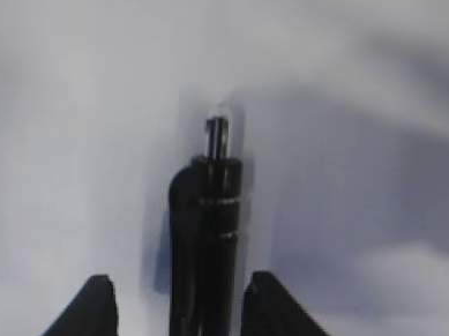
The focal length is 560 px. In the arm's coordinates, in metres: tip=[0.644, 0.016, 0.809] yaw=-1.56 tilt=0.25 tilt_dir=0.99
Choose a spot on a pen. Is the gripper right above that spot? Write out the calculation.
Pen: at (206, 189)
Where the gripper would land: (179, 280)
Offset right in the picture ≈ 0.005 m
Offset up in the picture ≈ 0.021 m
Picture right, in the arm's axes = (cos(yaw), sin(yaw)) = (cos(-1.56), sin(-1.56)) = (0.011, -1.000)
Picture up, in the arm's axes = (-sin(yaw), cos(yaw)) = (1.000, 0.011)
Move = offset right × picture right + offset up × picture up = 0.005 × (0.011, -1.000) + 0.021 × (1.000, 0.011) = (0.021, -0.005) m
New position = tip + move = (0.644, 0.016) + (0.021, -0.005) = (0.665, 0.011) m
Length of the move = √(0.021² + (-0.005)²) = 0.022 m
Lined up (within 0.02 m)? 0.022 ≥ 0.02, so no
